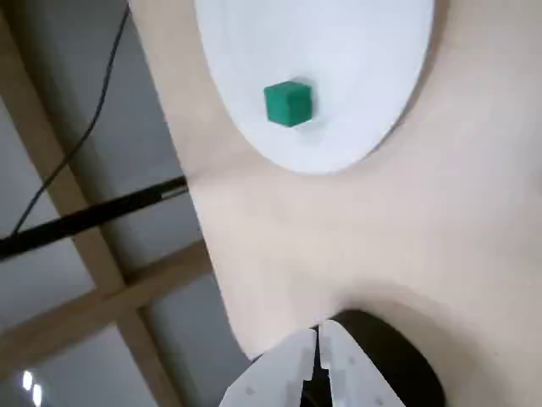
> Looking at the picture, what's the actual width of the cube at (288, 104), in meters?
Looks like 0.025 m.
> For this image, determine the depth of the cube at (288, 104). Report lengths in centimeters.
The cube at (288, 104) sits about 15.1 cm away.
